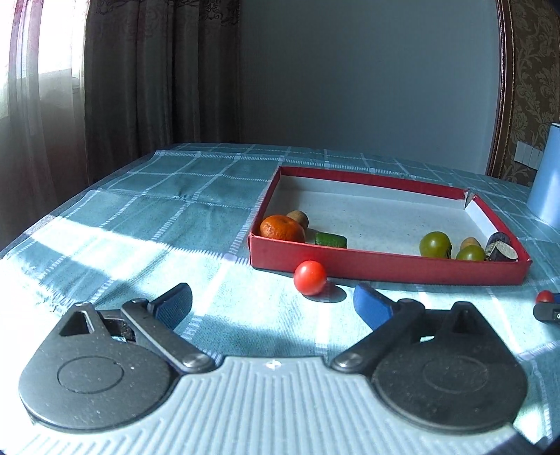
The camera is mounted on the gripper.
What's the distance between the surface at [216, 230] and the surface at [250, 133]?
(1) 162.4 cm (2) 113.7 cm
Answer: 2
Find the distance between the surface at [250, 133] and the camera.
(1) 80.0 cm (2) 353.3 cm (3) 215.3 cm (4) 131.2 cm
Answer: 4
Report the depth value at the surface at [242, 15].
(1) 51.4 cm (2) 102.0 cm (3) 202.4 cm
Answer: 2
Need the farther of the surface at [180, 273] and the surface at [147, 204] from the camera.
(1) the surface at [180, 273] (2) the surface at [147, 204]
Answer: 2
how far away is the surface at [218, 249] from the camera in this shot
(1) 25.1 cm (2) 14.8 cm
Answer: 1
Find the distance between the surface at [216, 230] and the camera.
(1) 76.3 cm (2) 17.2 cm (3) 46.4 cm (4) 28.2 cm
Answer: 4
